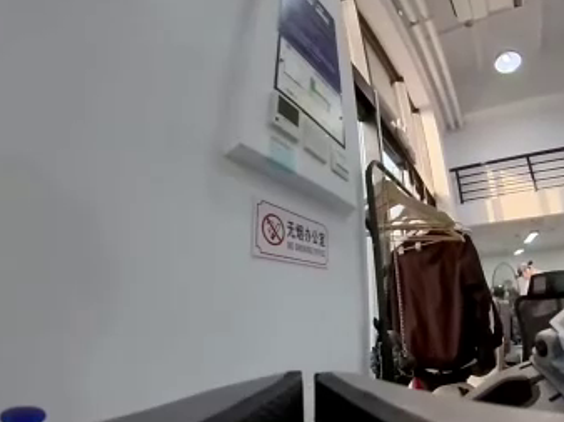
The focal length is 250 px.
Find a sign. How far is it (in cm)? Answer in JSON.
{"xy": [289, 237], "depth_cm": 54.3}
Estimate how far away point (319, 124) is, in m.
0.62
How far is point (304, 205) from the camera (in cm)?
59.8
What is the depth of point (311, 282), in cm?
58.1
